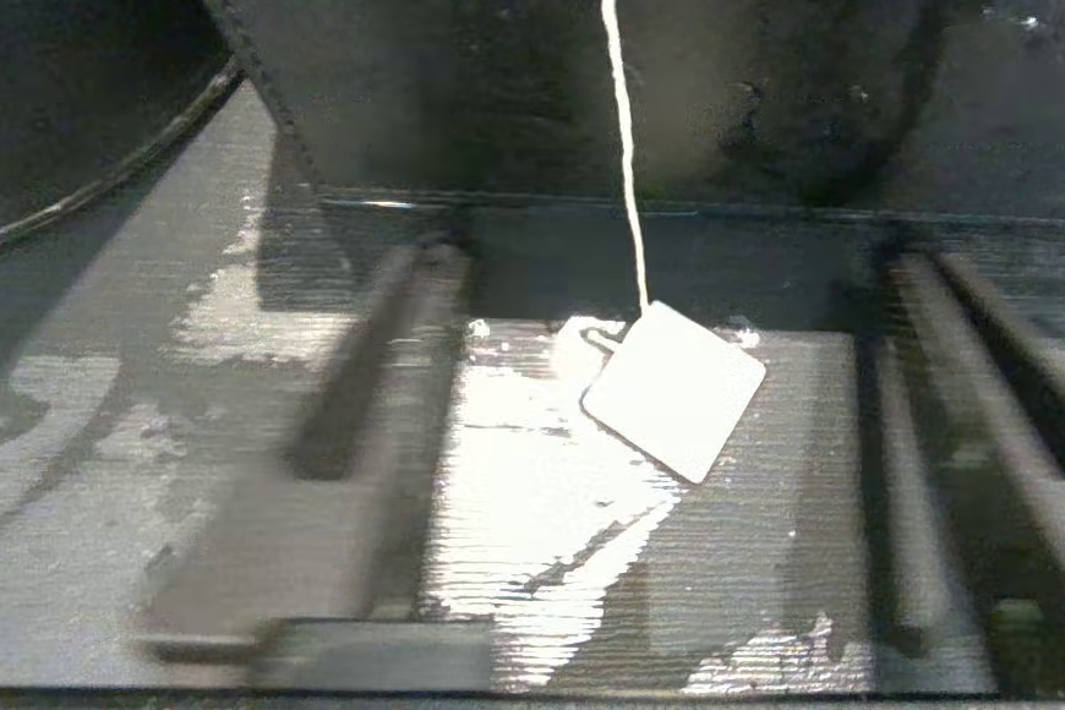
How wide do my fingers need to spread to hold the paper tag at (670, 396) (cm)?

approximately 2.1 cm

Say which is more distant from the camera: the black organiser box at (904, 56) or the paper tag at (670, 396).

the paper tag

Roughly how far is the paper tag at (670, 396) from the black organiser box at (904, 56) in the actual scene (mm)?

approximately 57 mm

